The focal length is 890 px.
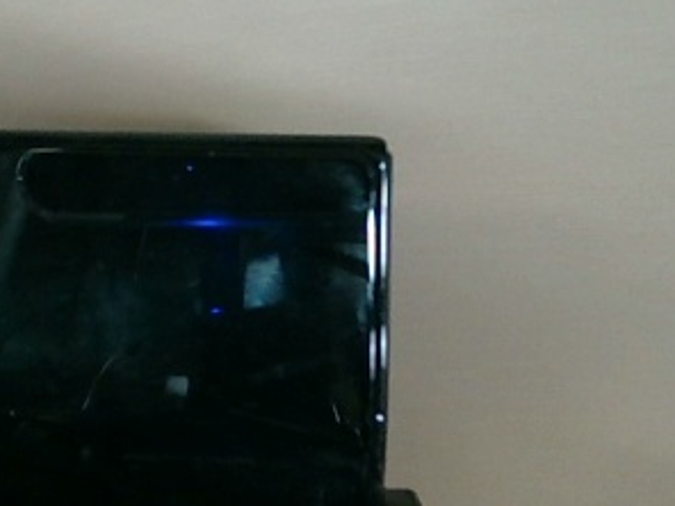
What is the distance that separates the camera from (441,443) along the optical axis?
0.790ft

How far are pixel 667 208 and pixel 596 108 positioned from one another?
0.032m

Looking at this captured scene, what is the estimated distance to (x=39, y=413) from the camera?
0.127 metres

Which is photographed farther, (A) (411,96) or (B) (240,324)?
(A) (411,96)

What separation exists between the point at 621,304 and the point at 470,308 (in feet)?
0.128

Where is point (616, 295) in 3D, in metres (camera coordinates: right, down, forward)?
(0.070, 0.010, 0.237)

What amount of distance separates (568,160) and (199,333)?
126mm

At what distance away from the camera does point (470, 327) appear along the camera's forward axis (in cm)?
23.3

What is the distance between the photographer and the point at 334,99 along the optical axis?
210 millimetres

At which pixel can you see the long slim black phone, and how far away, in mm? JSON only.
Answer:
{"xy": [163, 343], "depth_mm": 129}

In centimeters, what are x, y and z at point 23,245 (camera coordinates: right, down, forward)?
(-4.6, -0.1, 12.5)

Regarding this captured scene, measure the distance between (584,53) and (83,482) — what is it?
153 millimetres

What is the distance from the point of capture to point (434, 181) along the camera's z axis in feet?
0.721

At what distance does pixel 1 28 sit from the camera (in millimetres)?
192

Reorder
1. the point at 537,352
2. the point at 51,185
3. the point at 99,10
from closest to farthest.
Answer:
the point at 51,185
the point at 99,10
the point at 537,352

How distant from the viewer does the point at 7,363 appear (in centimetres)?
12.6

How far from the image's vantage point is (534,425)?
0.244m

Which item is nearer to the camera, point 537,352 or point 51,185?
point 51,185
